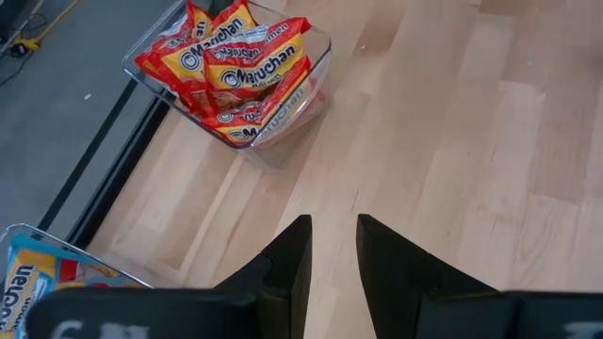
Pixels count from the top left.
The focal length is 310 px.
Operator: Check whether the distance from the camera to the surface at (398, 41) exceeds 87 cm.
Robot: No.
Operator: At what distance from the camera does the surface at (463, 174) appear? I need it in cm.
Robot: 33.0 cm.
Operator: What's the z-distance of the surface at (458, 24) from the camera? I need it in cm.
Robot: 40.4 cm.
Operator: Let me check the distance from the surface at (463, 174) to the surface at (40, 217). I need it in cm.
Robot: 187.7 cm.
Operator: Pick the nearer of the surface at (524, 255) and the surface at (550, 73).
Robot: The surface at (524, 255).
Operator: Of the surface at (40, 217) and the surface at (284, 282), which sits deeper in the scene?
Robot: The surface at (40, 217).
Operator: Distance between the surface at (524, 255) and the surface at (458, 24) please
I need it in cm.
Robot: 30.1 cm.
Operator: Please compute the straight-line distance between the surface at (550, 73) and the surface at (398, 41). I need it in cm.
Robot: 18.2 cm.
